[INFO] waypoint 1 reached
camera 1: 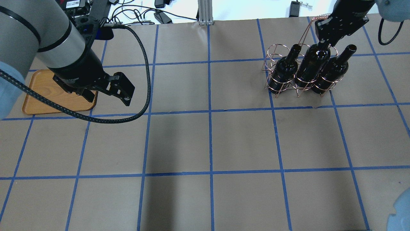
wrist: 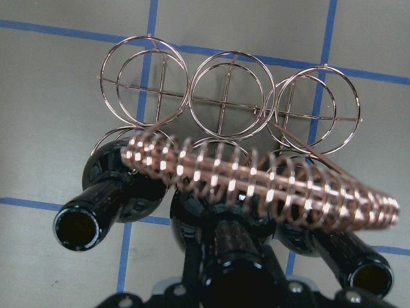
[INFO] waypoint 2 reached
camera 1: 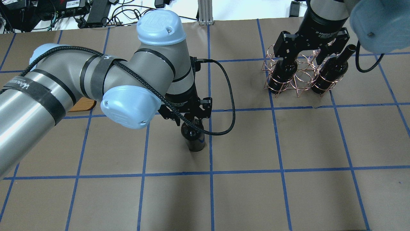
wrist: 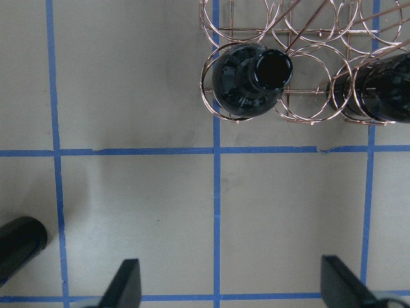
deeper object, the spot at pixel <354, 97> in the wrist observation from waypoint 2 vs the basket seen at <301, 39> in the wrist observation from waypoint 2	The basket seen at <301, 39> in the wrist observation from waypoint 2.
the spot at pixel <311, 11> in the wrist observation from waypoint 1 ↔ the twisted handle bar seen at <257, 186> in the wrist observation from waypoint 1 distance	374 millimetres.
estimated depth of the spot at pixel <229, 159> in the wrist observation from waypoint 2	455 millimetres.
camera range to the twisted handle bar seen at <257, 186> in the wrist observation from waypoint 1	101 millimetres.
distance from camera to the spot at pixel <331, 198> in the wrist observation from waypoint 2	463 millimetres.
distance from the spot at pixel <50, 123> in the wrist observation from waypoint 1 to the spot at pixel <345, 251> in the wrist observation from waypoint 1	386 millimetres.
